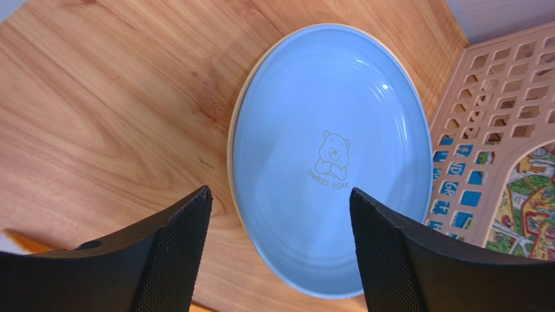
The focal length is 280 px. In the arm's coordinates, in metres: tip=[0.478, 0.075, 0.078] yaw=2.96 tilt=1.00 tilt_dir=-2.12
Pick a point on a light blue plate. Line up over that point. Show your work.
Light blue plate: at (332, 135)
Where the gripper would land: (247, 188)
Error right in the picture ~ 0.075 m
Error up in the picture ~ 0.040 m
Picture right, in the arm's axes = (cos(yaw), sin(yaw)) = (cos(2.96), sin(2.96)) = (-0.984, 0.181)
Picture up, in the arm's axes = (-sin(yaw), cos(yaw)) = (-0.181, -0.984)
Move = error right * picture right + error up * picture up = 0.075 * (-0.984, 0.181) + 0.040 * (-0.181, -0.984) = (-0.081, -0.026) m
Target = tip + move = (0.478, 0.075) + (-0.081, -0.026) = (0.397, 0.049) m
Length of the move = sqrt((-0.081)**2 + (-0.026)**2) = 0.085 m
Already lined up (within 0.02 m)? 0.085 >= 0.02, so no
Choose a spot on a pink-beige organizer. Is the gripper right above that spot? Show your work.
Pink-beige organizer: at (492, 205)
Where the gripper would land: (247, 188)
Error right in the picture ~ 0.178 m
Error up in the picture ~ -0.014 m
Picture right, in the arm's axes = (cos(yaw), sin(yaw)) = (cos(2.96), sin(2.96)) = (-0.984, 0.181)
Picture up, in the arm's axes = (-sin(yaw), cos(yaw)) = (-0.181, -0.984)
Move = error right * picture right + error up * picture up = 0.178 * (-0.984, 0.181) + (-0.014) * (-0.181, -0.984) = (-0.173, 0.046) m
Target = tip + move = (0.478, 0.075) + (-0.173, 0.046) = (0.305, 0.121) m
Length of the move = sqrt((-0.173)**2 + 0.046**2) = 0.179 m
Lined up (within 0.02 m)? 0.179 >= 0.02, so no
